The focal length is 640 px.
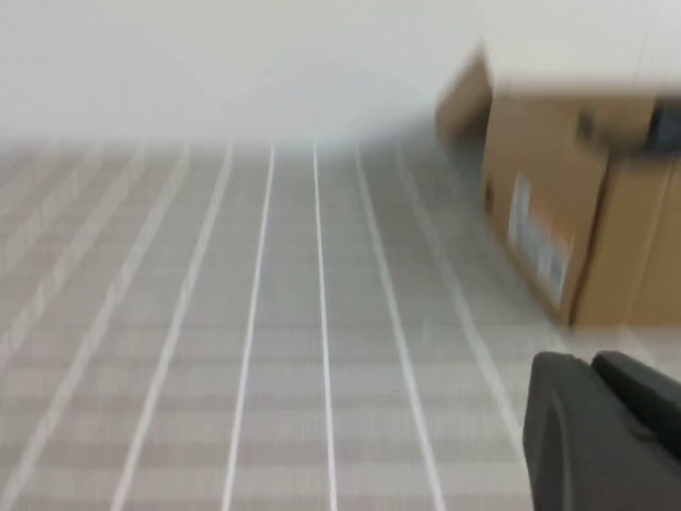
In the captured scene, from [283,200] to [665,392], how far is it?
537mm

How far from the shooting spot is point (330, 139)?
0.75 metres

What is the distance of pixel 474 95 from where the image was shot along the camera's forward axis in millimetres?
598

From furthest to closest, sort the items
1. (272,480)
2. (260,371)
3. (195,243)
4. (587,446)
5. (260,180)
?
(260,180) > (195,243) > (260,371) > (272,480) > (587,446)

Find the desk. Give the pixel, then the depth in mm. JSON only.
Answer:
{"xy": [267, 352], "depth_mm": 399}

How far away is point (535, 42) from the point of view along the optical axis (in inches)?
27.66

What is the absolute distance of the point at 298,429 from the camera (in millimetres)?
340

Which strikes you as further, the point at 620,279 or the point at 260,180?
the point at 260,180

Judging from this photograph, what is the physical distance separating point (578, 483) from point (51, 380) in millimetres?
358

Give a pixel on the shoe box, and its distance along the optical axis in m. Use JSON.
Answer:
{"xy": [569, 203], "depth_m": 0.406}

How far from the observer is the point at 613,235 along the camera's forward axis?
38.2 centimetres

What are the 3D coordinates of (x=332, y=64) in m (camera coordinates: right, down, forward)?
(-0.005, -0.223, 0.702)

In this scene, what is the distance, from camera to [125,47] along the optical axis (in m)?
0.68

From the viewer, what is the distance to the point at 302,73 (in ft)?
2.31

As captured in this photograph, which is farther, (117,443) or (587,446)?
(117,443)

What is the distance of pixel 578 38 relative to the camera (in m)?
0.70

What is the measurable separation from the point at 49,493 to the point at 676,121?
1.655 feet

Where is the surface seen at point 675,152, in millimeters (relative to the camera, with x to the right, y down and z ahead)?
(267, -93, 514)

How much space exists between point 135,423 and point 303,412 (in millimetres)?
88
